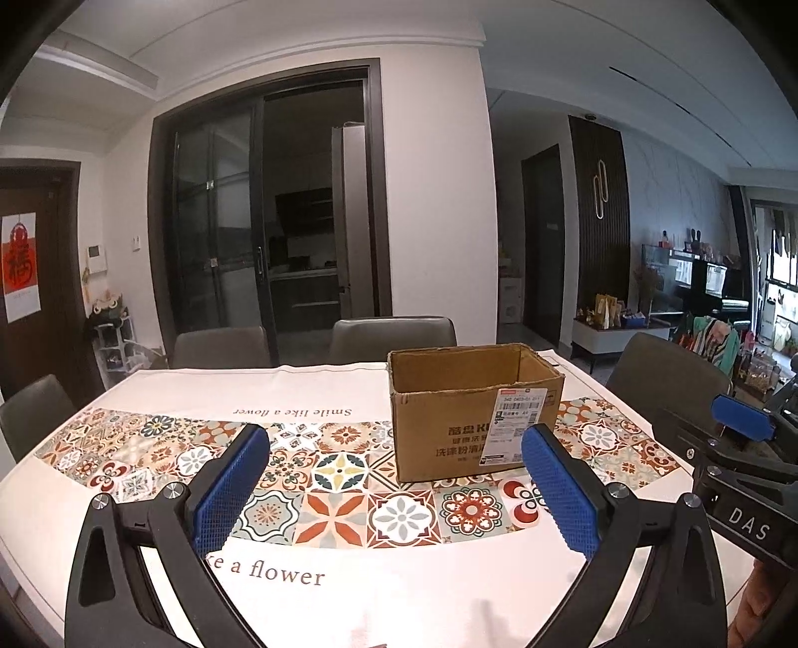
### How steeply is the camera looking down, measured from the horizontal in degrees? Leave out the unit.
15

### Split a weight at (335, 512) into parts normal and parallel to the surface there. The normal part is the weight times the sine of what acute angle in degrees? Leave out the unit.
90

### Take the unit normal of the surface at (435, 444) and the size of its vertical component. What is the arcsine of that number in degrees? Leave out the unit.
2

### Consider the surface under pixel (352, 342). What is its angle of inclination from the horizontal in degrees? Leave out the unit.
66

